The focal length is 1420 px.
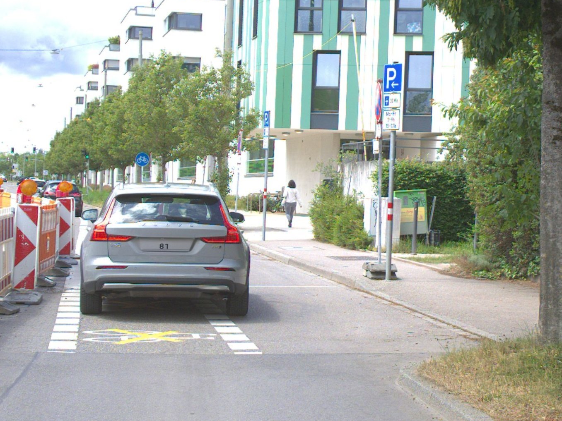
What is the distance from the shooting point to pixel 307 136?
67.5 m

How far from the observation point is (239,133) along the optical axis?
44.0m

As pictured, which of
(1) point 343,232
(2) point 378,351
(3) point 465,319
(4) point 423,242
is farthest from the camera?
(1) point 343,232

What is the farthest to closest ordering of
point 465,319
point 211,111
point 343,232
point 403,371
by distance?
point 211,111 > point 343,232 > point 465,319 > point 403,371

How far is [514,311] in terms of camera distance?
17169 mm

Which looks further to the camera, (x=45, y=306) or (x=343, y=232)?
(x=343, y=232)

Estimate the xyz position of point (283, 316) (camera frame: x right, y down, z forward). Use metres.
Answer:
(0.02, 1.20, 16.09)

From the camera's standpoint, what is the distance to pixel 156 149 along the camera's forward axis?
70.6m

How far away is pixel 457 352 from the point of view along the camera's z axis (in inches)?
509

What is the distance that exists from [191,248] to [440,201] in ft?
57.0

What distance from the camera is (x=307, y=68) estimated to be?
58144mm

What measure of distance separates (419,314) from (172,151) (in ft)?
149

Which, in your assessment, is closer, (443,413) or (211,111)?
(443,413)

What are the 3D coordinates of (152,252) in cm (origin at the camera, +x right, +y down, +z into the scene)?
(-130, 42, 1431)

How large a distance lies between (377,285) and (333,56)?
40.9m

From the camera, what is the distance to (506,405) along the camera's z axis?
9139 millimetres

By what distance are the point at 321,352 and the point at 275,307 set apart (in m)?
4.67

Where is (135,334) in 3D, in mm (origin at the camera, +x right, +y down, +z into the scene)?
(-1426, 1208, 13934)

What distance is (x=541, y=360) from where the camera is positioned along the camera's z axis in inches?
408

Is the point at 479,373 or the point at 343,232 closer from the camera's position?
the point at 479,373

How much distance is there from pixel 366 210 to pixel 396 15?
26.0 metres

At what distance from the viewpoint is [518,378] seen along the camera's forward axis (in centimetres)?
1017

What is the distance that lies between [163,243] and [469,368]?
15.2 ft
